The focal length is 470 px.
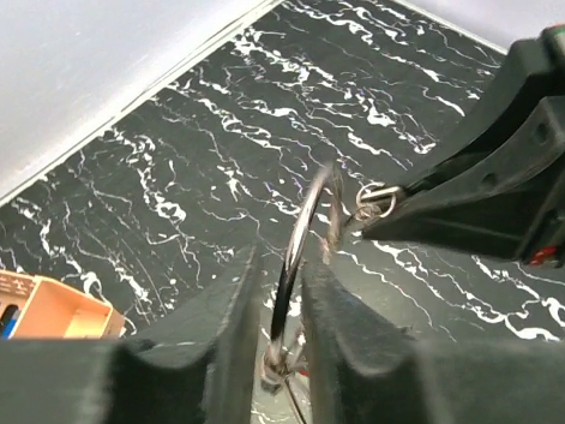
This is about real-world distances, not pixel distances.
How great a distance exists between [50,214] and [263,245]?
28.3 cm

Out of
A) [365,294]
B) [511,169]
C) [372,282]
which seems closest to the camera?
[365,294]

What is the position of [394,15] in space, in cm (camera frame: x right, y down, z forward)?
(19.0, -33.4, 78.4)

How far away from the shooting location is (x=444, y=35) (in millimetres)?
754

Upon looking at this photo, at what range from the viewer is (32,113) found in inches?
24.29

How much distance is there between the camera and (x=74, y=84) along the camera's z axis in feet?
2.105

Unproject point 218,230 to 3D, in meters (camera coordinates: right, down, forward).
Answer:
(-0.079, 0.022, 0.589)

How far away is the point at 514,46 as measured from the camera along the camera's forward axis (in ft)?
0.612

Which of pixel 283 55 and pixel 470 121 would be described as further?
pixel 283 55

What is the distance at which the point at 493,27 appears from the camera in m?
0.757

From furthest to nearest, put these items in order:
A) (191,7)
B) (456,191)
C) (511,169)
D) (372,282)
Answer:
(191,7) → (372,282) → (456,191) → (511,169)

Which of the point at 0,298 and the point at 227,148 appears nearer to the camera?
the point at 0,298

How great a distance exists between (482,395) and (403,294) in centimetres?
52.0

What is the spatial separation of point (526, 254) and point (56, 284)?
1.391 ft

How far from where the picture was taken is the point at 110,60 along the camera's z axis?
66.3 centimetres

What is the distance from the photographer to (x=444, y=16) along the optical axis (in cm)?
79.2

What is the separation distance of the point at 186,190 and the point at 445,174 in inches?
17.59

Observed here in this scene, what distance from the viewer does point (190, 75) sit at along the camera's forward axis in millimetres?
730

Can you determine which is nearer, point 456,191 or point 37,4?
point 456,191

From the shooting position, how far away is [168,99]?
706 millimetres

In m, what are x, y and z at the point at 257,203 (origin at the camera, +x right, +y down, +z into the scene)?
(-0.032, -0.011, 0.607)

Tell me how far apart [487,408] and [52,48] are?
2.203ft

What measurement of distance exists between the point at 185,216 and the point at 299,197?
0.484 feet
